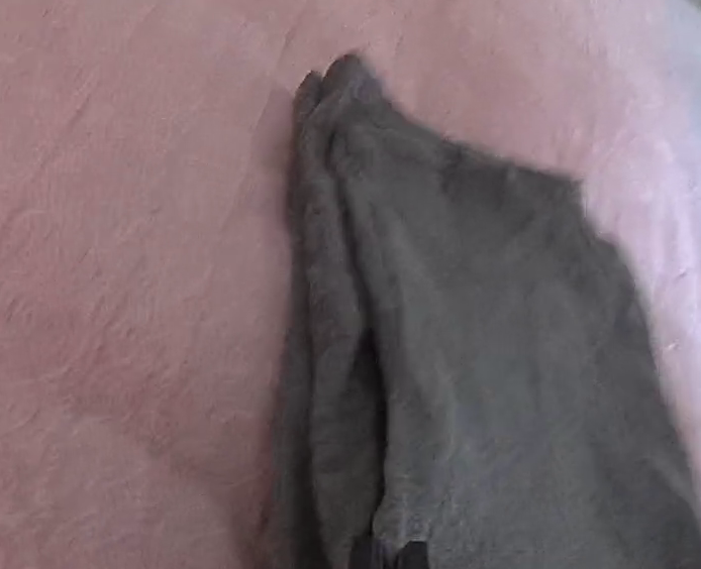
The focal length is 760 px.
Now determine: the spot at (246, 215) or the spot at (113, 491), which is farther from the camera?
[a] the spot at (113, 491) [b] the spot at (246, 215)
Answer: b
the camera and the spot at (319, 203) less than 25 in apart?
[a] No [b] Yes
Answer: b
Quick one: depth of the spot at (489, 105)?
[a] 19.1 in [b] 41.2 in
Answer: a
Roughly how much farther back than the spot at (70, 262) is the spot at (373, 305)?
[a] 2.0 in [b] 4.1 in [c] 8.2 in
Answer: a
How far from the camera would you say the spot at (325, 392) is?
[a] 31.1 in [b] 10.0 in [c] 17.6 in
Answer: b
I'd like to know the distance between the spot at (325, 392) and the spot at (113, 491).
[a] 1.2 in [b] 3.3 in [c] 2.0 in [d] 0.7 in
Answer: b
